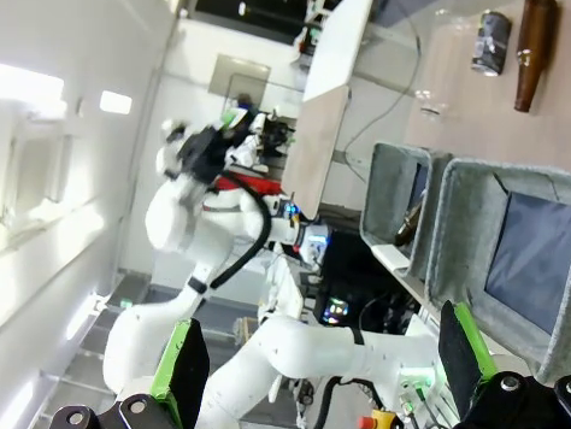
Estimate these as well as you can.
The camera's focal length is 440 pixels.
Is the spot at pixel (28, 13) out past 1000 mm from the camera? Yes.
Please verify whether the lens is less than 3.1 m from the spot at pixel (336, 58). Yes.
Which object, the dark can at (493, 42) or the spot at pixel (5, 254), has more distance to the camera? The more distant is the spot at pixel (5, 254).
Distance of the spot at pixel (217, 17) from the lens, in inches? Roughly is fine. Roughly 245 in from the viewpoint.
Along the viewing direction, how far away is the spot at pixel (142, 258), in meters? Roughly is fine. That's 6.32 m.
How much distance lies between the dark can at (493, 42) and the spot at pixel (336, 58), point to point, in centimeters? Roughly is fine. Close to 161 cm.
